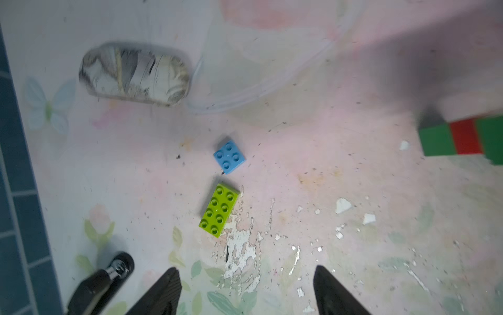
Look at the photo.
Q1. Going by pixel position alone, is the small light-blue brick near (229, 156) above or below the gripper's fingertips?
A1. above

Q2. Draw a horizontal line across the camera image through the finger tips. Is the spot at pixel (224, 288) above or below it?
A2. below

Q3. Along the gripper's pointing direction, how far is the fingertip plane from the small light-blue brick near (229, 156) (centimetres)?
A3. 16.0 centimetres

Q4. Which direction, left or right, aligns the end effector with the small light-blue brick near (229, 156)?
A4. left

